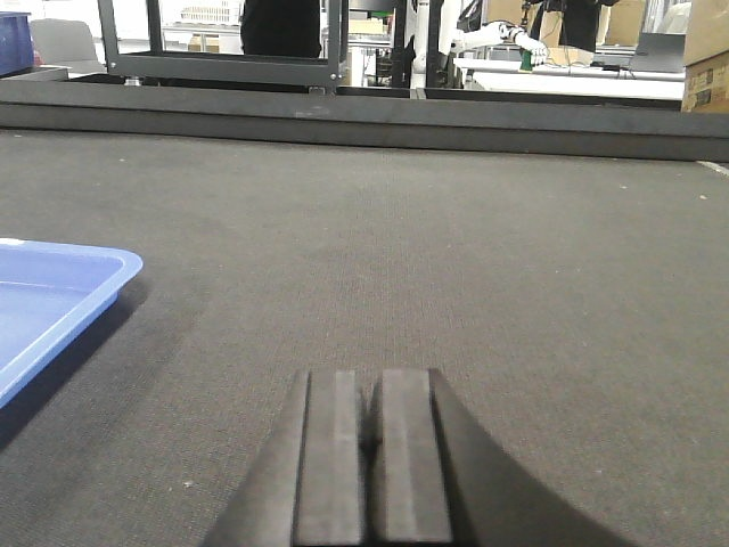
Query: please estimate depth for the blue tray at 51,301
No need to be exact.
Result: ~448mm
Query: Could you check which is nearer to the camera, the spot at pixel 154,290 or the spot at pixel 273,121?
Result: The spot at pixel 154,290
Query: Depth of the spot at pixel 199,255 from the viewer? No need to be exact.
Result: ~549mm
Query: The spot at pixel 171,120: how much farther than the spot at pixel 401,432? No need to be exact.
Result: ~914mm
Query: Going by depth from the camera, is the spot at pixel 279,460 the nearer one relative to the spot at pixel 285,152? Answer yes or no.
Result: Yes
